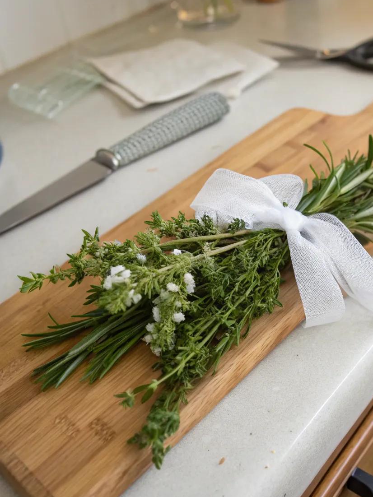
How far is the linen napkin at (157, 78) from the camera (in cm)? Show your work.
Edge pixels: (106, 86), (232, 57)
Physical size ~ 19.9 cm
Size in pixels = sqrt((232 - 106)**2 + (86 - 57)**2) = 129 px
Focal length ~ 590 px
Depth = focal length * physical size / size in pixels = 590 * 19.9 / 129 = 91.0 cm
